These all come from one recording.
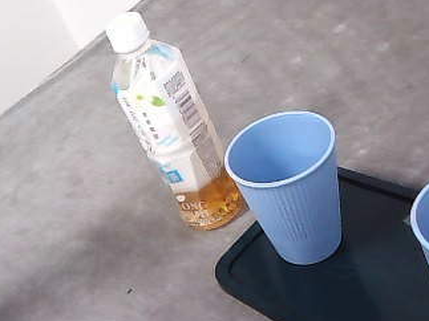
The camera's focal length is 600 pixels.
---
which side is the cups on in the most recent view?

Right

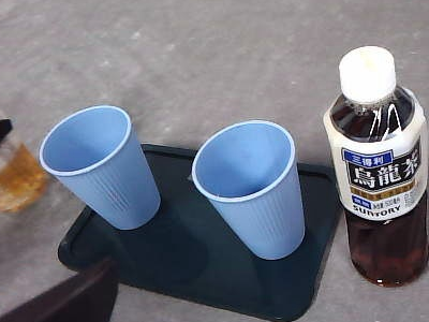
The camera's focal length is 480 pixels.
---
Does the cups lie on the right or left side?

Left

